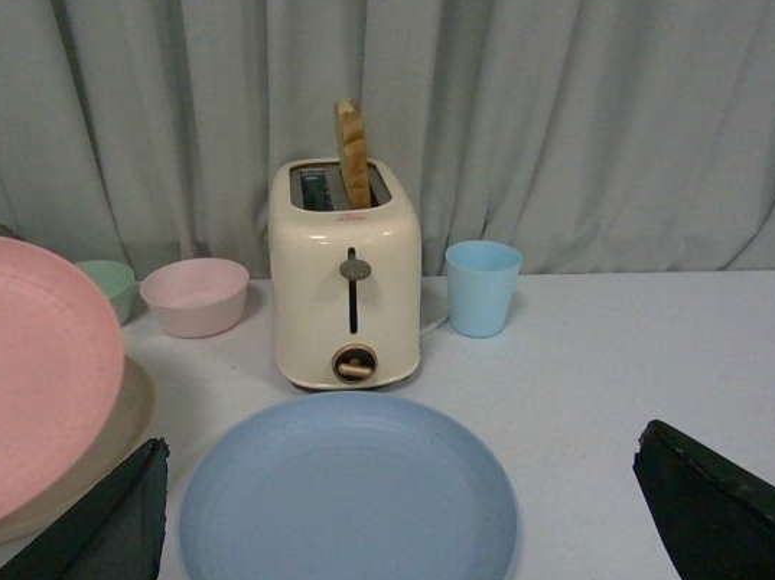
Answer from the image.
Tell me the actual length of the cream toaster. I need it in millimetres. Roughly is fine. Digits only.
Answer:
188
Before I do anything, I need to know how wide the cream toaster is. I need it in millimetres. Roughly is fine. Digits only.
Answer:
124
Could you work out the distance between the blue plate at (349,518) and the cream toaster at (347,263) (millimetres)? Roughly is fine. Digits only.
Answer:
186
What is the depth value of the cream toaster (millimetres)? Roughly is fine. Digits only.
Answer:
442
